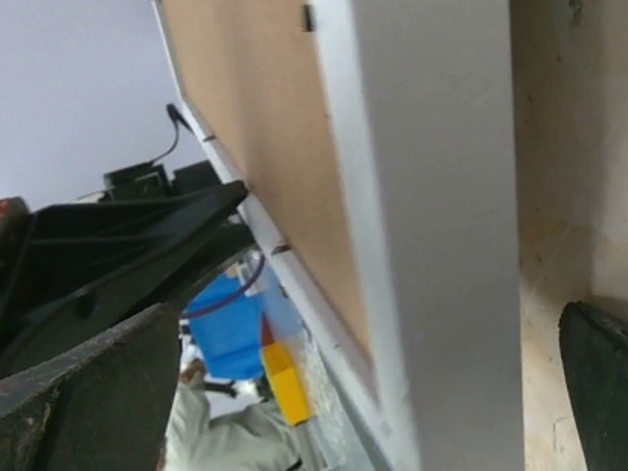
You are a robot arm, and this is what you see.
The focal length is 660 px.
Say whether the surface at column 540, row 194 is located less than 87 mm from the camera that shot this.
No.
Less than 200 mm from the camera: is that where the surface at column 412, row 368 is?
Yes.
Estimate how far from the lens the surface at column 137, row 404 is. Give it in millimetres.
Approx. 127 mm.
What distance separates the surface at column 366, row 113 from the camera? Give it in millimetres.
Approx. 94 mm.
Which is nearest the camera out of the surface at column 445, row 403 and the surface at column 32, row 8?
The surface at column 445, row 403.
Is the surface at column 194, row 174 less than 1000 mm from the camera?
Yes.
